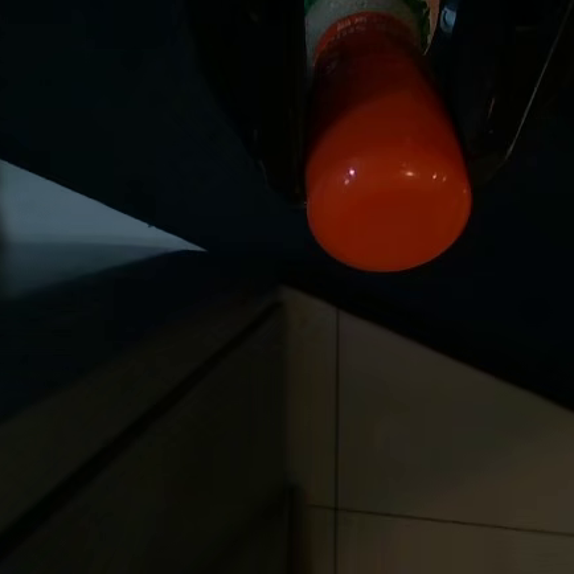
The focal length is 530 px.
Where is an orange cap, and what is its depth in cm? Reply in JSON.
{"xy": [385, 171], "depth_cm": 7.1}
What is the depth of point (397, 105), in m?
0.078
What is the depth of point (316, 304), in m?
0.784
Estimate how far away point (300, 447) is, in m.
0.837
